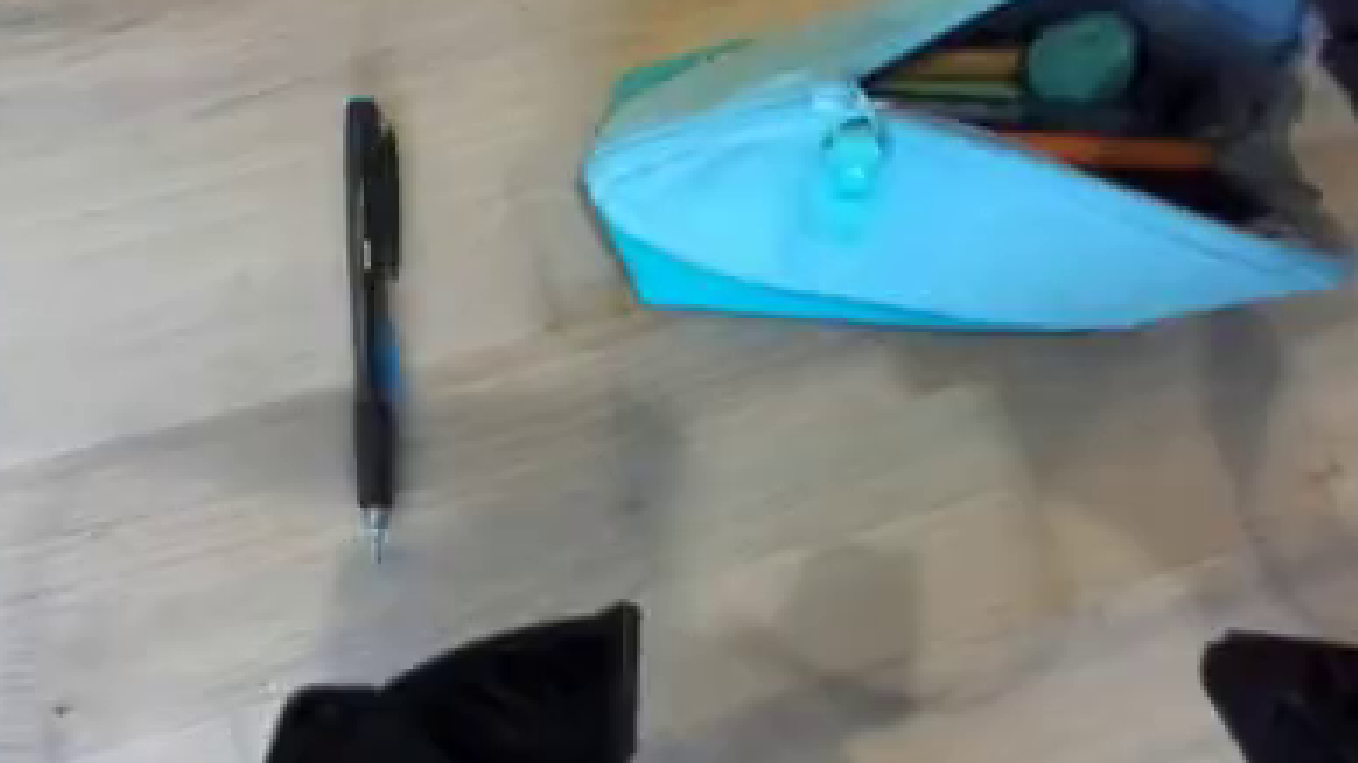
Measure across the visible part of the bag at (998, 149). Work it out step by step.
Real span ~ 23.0 cm
Opposite edges: (603, 226), (1298, 92)
Apparent span = sqrt((1298 - 603)**2 + (226 - 92)**2) = 708 px
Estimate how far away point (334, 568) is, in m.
0.408
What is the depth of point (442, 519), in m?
0.414
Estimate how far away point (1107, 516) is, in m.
0.458
